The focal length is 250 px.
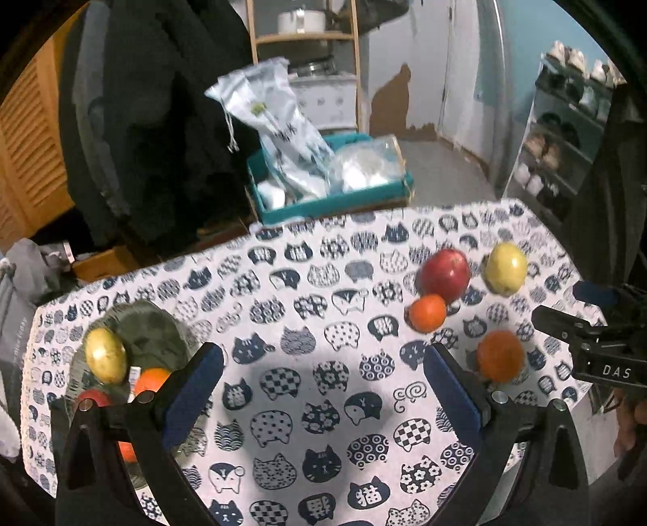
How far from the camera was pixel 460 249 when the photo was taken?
36.5 centimetres

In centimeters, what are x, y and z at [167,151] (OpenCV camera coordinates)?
(-33.6, -26.5, 41.6)

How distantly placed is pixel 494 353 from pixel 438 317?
0.266 ft

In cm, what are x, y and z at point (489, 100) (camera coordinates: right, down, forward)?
(108.3, -110.8, 102.6)

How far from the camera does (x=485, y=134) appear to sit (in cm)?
120.3

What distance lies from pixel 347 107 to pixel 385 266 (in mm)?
543

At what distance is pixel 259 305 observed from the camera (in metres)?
0.286

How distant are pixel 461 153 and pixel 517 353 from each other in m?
1.751

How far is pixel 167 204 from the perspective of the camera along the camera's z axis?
47.4cm

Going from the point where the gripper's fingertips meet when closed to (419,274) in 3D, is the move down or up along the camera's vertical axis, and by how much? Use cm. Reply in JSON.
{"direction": "up", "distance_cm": 3.3}

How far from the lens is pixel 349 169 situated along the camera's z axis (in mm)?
513

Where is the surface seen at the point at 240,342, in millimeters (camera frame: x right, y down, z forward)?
(-90, 76, 258)

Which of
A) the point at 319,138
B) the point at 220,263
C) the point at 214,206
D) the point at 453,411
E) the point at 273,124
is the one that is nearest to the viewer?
the point at 453,411

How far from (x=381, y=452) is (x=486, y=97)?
185.5cm

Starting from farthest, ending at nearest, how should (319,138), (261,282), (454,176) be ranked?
1. (454,176)
2. (319,138)
3. (261,282)

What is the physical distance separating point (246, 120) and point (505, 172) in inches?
56.53

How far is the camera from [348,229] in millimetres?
366

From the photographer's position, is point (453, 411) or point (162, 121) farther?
point (162, 121)

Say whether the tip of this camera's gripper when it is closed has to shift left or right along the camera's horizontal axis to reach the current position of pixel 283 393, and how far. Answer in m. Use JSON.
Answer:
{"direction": "left", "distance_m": 0.037}

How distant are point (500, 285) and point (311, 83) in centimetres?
64.8

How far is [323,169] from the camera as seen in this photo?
1.681 feet

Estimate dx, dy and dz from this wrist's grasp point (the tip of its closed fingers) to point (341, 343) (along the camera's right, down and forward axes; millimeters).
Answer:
(22, 45, 141)

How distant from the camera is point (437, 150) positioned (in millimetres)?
1453

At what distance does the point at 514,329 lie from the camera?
0.269m

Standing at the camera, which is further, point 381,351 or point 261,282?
point 261,282

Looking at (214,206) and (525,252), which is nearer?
(525,252)

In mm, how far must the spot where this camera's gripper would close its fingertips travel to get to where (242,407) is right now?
154
